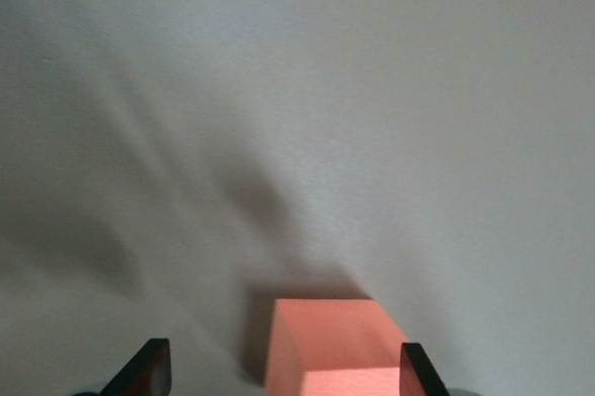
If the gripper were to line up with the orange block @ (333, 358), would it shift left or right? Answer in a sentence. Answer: Compared with the jaws, the orange block @ (333, 358) is off to the right.
